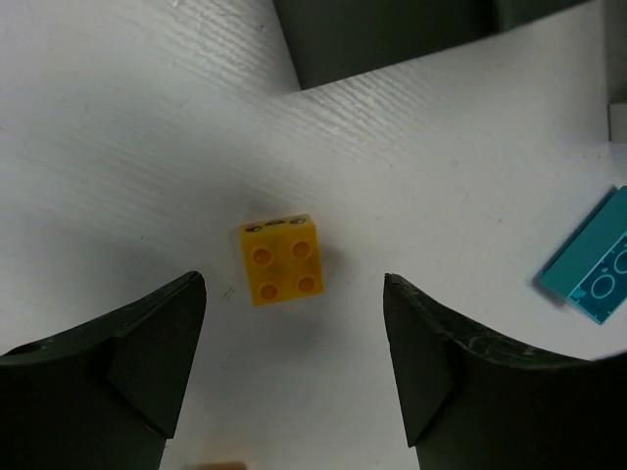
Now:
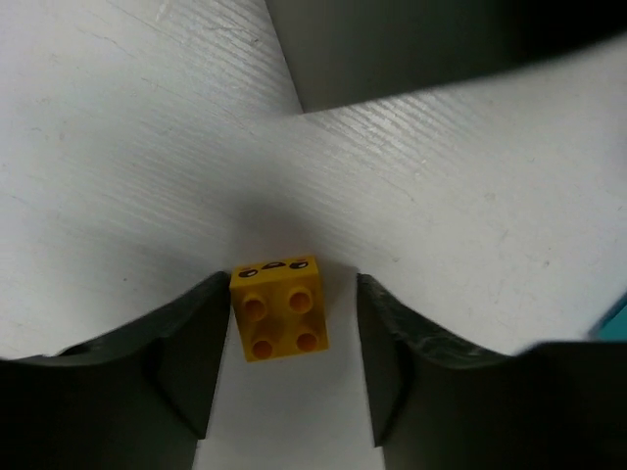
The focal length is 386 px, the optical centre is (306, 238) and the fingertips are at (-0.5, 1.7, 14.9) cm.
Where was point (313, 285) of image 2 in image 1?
[312, 236]
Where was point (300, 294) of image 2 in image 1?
[301, 243]
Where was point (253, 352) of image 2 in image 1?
[260, 294]
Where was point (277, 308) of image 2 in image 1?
[281, 256]
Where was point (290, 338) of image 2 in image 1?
[293, 281]
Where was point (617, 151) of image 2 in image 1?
[553, 126]
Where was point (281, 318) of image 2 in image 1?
[285, 265]
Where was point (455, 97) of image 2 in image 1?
[426, 79]
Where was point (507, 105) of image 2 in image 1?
[468, 86]
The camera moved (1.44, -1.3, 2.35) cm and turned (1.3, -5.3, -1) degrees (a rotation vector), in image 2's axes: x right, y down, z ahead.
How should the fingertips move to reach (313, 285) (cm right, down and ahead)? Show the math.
Same point in image 1: (312, 236)
Lens distortion: small
Corrected for the turn = (312, 236) rotated by (-1.3, 5.3, 1) degrees = (348, 245)
Parallax in y = 245 − 285 = -40 px
Pixels from centre = 245 − 238 = 7 px
Depth = (focal length × move down − pixels from centre × move ahead) / parallax = (386 × (-1.3) − 7 × 2.35) / (-40) = (-501.8 − 16.45) / (-40) = -518.25 / (-40) = 13.0 cm
Right of the camera = (x − centre x) × depth / focal length = (313 − 306) × 13.0 / 386 = 0.2 cm
Down from the camera = (y − centre y) × depth / focal length = (285 − 238) × 13.0 / 386 = 1.6 cm
From the fingertips = (right, down, depth) − fingertips = (0.2, 1.6, 13.0) − (-0.5, 1.7, 14.9) = (0.7, -0.1, -1.9) cm
Between the fingers? maybe
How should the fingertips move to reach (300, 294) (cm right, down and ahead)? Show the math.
Same point in image 1: (301, 243)
Lens distortion: small
Corrected for the turn = (301, 243) rotated by (-1.3, 5.3, 1) degrees = (337, 252)
Parallax in y = 252 − 294 = -42 px
Pixels from centre = 252 − 238 = 14 px
Depth = (focal length × move down − pixels from centre × move ahead) / parallax = (386 × (-1.3) − 14 × 2.35) / (-42) = (-501.8 − 32.9) / (-42) = -534.7 / (-42) = 12.7 cm
Right of the camera = (x − centre x) × depth / focal length = (300 − 306) × 12.7 / 386 = -0.2 cm
Down from the camera = (y − centre y) × depth / focal length = (294 − 238) × 12.7 / 386 = 1.8 cm
From the fingertips = (right, down, depth) − fingertips = (-0.2, 1.8, 12.7) − (-0.5, 1.7, 14.9) = (0.3, 0.1, -2.2) cm
Between the fingers? maybe
